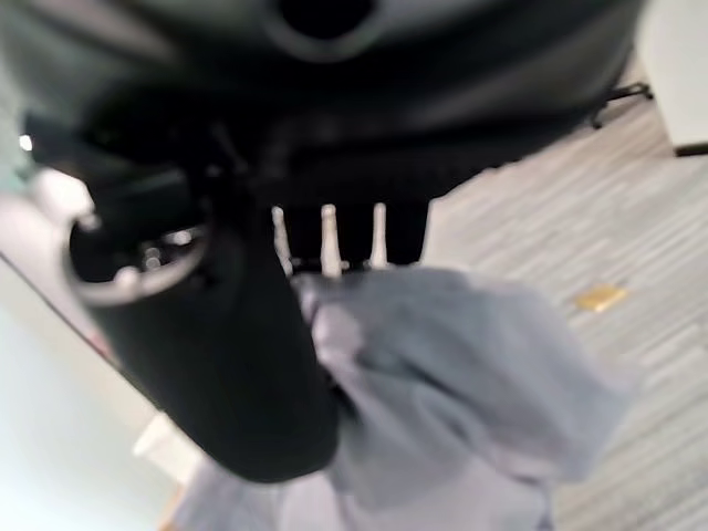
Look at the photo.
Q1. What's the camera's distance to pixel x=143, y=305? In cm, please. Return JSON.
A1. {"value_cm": 6.0}

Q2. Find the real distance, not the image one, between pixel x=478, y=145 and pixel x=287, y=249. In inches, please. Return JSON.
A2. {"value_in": 3.3}

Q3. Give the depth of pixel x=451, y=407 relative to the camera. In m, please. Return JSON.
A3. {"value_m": 0.097}

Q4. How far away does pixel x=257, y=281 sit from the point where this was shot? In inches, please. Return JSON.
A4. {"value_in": 2.6}

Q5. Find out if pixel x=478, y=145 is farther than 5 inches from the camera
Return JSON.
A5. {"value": false}

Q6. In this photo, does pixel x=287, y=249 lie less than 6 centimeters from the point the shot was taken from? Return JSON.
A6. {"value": false}

